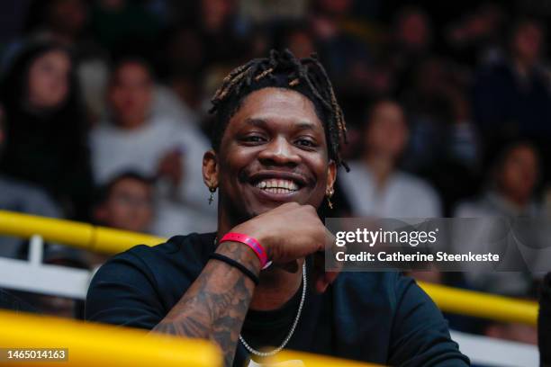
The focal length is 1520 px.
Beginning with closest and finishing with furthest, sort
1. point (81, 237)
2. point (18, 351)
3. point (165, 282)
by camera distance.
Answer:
point (18, 351) < point (165, 282) < point (81, 237)

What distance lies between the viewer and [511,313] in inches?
180

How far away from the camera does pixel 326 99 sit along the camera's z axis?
12.5 ft

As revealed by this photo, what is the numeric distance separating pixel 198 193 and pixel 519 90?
129 inches

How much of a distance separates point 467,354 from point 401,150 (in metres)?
4.48

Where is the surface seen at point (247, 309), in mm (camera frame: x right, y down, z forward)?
(-58, 258, 3115)

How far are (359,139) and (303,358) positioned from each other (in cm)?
592

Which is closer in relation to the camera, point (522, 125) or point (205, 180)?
point (205, 180)

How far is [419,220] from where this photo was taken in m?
3.42

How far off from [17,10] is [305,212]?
7.00 metres

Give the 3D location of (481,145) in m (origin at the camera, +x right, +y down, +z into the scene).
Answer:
(1.31, -0.24, 9.71)

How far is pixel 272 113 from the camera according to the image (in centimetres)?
363

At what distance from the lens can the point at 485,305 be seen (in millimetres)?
4530

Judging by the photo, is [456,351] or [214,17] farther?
[214,17]

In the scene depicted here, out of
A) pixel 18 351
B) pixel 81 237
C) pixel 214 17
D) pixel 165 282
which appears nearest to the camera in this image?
pixel 18 351

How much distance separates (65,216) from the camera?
6.93 m

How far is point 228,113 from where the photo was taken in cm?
376

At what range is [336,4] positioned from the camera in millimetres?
10573

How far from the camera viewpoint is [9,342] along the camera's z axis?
6.39ft

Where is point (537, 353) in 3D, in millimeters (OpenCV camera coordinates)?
(796, 517, 4640)

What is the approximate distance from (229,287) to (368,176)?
575cm

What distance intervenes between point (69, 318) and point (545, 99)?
21.8 ft

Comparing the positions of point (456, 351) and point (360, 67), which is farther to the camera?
point (360, 67)
